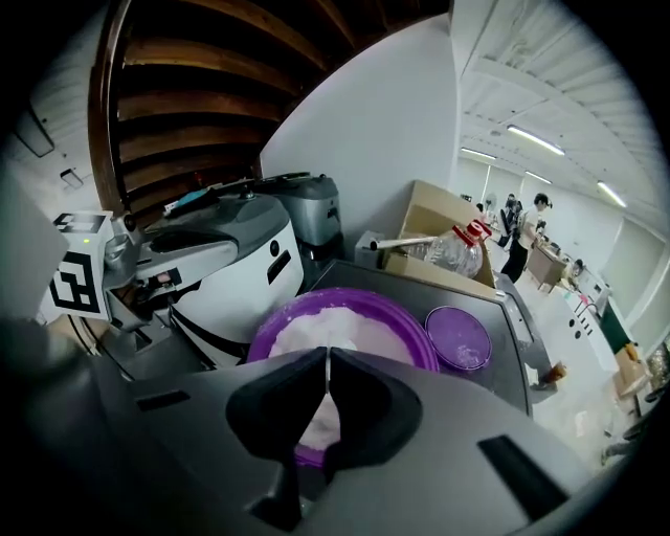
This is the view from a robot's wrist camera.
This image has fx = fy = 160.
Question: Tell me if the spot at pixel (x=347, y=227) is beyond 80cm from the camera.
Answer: yes

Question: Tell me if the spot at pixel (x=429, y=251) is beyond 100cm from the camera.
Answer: no

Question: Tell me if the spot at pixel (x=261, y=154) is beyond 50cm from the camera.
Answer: yes

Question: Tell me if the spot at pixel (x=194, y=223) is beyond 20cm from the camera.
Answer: yes

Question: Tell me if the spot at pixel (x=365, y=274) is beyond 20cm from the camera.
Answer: yes

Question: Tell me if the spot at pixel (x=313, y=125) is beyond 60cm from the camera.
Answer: yes

